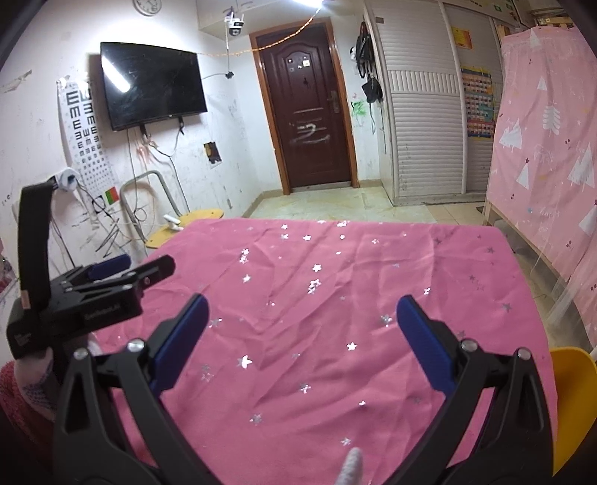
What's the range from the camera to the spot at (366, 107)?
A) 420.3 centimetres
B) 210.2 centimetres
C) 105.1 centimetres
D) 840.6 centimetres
B) 210.2 centimetres
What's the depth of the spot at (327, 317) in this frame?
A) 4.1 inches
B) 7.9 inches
B) 7.9 inches
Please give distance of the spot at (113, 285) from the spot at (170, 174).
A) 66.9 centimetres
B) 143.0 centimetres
B) 143.0 centimetres
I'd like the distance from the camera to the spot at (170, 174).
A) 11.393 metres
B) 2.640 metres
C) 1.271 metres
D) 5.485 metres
C) 1.271 metres
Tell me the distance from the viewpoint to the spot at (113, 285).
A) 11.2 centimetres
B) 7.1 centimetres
A) 11.2 centimetres
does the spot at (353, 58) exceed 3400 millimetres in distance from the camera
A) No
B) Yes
A) No
